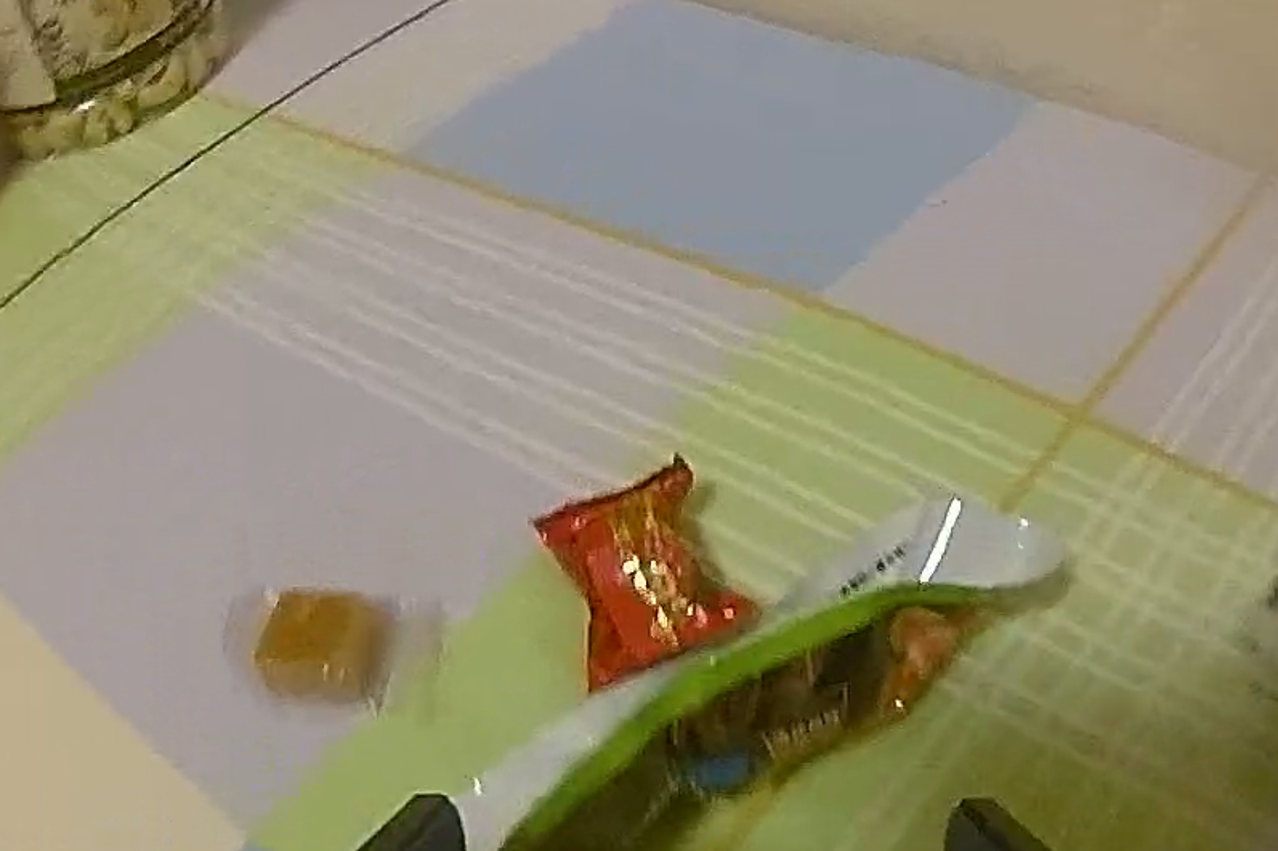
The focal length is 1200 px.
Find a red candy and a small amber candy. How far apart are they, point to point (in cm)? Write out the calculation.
Red candy: at (624, 545), depth ~ 22.4 cm
Small amber candy: at (321, 646), depth ~ 22.3 cm
Difference across the image ~ 6.2 cm
Depth difference = 22.4 - 22.3 = 0.1 cm
Straight-line distance = sqrt(difference across the image**2 + depth difference**2) = sqrt(6.2**2 + 0.1**2) = 6.2 cm
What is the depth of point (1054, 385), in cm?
25.9
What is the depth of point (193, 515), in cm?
26.3
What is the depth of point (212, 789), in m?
0.216
